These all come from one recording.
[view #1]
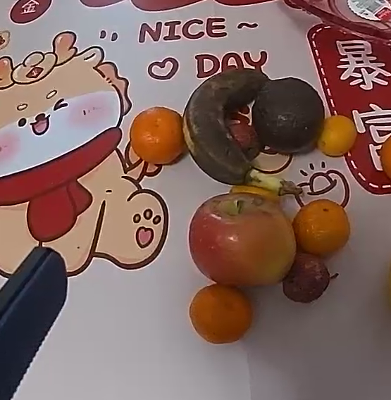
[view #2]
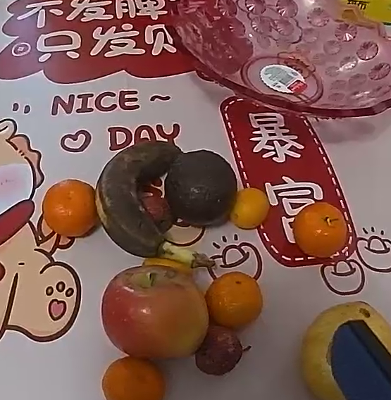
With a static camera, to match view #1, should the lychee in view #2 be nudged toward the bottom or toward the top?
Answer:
Toward the top.
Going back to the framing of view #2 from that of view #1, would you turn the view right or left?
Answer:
Right.
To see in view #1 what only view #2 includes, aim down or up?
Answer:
Up.
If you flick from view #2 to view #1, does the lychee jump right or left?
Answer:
Right.
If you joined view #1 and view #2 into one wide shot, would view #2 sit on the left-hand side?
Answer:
No.
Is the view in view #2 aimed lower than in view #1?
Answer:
No.
